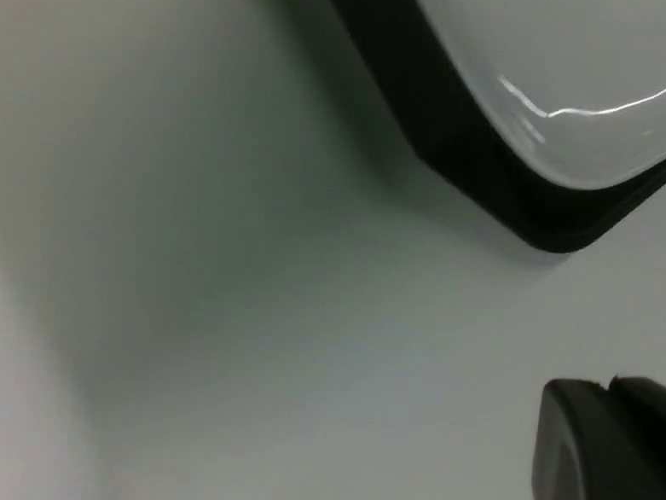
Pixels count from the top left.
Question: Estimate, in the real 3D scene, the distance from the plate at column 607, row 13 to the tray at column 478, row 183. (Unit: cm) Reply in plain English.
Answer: I'd say 10.0 centimetres.

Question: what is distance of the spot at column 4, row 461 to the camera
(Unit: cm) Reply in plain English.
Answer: That's 25.1 centimetres.

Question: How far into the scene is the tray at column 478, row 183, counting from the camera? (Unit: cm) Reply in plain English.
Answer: 27.9 centimetres or so.

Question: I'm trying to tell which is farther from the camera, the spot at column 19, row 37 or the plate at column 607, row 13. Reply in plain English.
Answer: The plate at column 607, row 13 sits farther back.

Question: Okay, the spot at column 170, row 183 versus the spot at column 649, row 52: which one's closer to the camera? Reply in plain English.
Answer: The spot at column 170, row 183 is closest.

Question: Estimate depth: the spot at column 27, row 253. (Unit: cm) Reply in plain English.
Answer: 25.3 centimetres or so.

